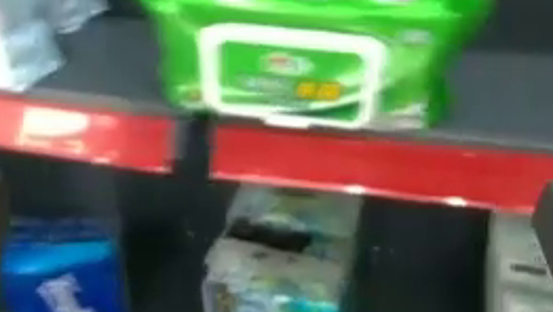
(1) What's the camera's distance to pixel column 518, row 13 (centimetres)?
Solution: About 65.1 centimetres from the camera.
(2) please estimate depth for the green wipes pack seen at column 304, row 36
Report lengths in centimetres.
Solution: Its depth is about 44.4 centimetres.
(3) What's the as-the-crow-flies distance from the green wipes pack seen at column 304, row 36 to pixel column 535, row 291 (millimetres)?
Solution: Close to 456 millimetres.
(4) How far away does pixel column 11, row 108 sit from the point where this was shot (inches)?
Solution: Depth: 20.8 inches.
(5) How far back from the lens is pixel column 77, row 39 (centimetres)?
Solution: Pixel column 77, row 39 sits about 60.2 centimetres away.
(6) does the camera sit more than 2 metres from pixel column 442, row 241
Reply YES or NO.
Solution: NO.
